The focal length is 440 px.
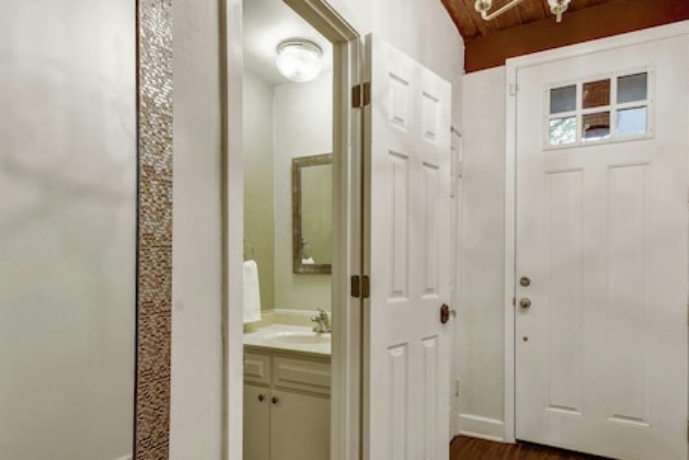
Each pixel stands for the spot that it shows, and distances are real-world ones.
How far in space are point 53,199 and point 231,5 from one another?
67 centimetres

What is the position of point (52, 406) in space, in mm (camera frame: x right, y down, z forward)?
(-514, 313, 800)

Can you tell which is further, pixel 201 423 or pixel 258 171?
pixel 258 171

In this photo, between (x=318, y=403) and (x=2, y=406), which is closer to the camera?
(x=2, y=406)

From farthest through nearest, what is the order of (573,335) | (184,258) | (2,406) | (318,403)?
(573,335) > (318,403) > (184,258) > (2,406)

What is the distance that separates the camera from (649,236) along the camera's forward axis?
243 centimetres

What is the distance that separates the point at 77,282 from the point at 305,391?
142 centimetres

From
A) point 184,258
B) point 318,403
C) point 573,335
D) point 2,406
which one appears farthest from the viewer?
point 573,335

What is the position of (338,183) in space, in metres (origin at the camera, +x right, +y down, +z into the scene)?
(-0.02, -0.19, 1.79)

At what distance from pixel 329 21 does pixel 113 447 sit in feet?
4.88

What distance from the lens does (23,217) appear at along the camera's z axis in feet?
2.48

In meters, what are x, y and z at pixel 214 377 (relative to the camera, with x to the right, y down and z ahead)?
(-0.33, 0.38, 1.13)

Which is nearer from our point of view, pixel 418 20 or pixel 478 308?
pixel 418 20

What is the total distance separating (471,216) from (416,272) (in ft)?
4.03

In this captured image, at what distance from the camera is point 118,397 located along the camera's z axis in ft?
2.94

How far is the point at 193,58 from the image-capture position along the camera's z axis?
3.56 feet

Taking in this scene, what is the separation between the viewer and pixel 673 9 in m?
2.46

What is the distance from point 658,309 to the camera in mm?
2395

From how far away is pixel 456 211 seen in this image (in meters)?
2.96

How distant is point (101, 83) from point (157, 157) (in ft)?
0.56

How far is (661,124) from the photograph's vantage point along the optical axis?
2436 mm

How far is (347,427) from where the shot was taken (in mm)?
1735

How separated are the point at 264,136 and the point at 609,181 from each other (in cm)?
221
